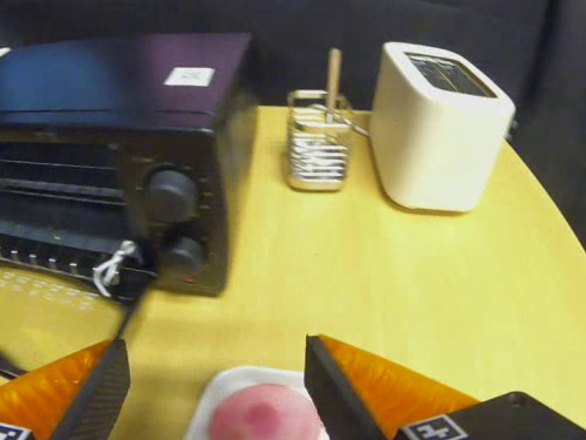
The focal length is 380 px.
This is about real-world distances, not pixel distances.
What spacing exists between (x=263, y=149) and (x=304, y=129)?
87 millimetres

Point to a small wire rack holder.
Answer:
[318,143]

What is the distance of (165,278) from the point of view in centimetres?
32.8

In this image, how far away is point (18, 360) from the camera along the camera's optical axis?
0.264 m

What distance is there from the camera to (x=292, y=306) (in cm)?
34.6

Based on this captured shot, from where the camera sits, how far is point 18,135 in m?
0.225

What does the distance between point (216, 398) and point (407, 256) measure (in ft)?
0.817

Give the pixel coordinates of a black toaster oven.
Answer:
[89,161]

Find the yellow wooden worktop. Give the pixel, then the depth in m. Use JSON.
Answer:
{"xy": [399, 278], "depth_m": 0.376}

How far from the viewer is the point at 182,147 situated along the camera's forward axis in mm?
236

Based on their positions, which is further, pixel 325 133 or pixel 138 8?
pixel 138 8

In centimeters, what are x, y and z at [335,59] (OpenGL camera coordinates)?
(6.8, 25.2, -49.0)

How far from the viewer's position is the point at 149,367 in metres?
0.284

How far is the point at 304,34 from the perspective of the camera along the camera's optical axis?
2.297 ft

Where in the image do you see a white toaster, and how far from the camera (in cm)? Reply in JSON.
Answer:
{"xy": [440, 126], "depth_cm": 37.6}

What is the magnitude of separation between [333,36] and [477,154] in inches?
19.12

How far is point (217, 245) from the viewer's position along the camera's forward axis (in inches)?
11.69

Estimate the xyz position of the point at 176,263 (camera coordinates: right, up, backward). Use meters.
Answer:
(-0.091, -0.041, -0.294)

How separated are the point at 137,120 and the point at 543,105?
101.3 centimetres

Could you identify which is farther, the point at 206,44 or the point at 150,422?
the point at 206,44

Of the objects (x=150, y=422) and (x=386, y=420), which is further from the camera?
(x=150, y=422)
